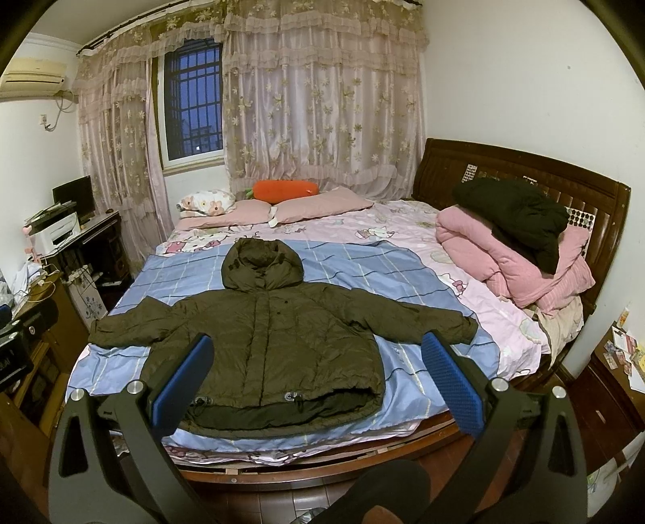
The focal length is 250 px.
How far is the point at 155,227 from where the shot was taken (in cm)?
172.7

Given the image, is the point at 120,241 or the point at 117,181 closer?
the point at 117,181

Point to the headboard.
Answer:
(524, 169)

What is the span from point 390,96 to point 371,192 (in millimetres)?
862

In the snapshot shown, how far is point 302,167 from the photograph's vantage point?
1853 millimetres

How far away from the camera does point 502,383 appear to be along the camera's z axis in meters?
0.064

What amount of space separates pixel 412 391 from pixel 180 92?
7.866ft

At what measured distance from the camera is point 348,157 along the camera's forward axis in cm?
186.8

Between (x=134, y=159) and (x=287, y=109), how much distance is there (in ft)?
4.183

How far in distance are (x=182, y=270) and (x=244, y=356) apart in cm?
69.8

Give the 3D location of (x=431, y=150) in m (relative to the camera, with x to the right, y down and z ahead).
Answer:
(0.964, -0.959, 1.818)

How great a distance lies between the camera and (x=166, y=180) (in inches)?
66.88

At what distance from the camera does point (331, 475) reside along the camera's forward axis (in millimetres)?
500

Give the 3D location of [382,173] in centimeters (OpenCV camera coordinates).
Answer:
(52.7, -74.1, 193.2)

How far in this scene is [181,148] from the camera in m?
1.694

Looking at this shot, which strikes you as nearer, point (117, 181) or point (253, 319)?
point (253, 319)

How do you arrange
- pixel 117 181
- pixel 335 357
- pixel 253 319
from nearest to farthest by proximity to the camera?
pixel 335 357
pixel 253 319
pixel 117 181

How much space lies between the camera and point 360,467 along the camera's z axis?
521 mm
